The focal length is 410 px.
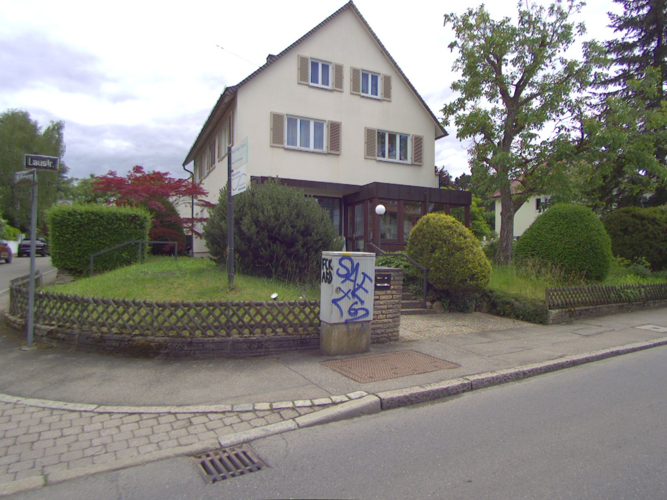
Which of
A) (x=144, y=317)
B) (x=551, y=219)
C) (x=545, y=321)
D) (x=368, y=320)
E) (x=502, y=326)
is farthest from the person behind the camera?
(x=551, y=219)

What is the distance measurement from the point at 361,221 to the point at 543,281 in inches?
303

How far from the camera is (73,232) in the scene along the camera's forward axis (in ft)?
41.3

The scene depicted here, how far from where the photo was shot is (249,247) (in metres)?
8.61

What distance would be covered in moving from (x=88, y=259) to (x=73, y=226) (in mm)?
1426

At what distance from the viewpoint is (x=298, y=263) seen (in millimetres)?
8679

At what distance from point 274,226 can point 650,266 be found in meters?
15.6

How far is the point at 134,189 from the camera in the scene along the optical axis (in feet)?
48.5

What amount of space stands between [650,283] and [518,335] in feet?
26.1

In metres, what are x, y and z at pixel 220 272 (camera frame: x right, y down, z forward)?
(-2.20, 0.42, 7.84)

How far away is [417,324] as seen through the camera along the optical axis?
7.96m

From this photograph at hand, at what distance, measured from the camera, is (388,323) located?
6.83 meters

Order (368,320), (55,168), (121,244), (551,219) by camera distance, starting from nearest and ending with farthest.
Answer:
(368,320), (551,219), (121,244), (55,168)

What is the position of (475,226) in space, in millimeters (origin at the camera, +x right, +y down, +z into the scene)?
(11009, -1738, 32626)

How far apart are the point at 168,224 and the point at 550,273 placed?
53.9ft

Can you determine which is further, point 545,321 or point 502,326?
point 545,321

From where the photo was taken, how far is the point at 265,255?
853 centimetres

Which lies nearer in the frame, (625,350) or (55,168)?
(625,350)

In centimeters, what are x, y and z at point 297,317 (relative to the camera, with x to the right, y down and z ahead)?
(-55, 96, 609)

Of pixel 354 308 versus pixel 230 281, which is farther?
pixel 230 281

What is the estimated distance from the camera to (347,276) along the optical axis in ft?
19.6

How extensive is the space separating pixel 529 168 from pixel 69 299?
16.6m

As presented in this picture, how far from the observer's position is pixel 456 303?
1012 centimetres
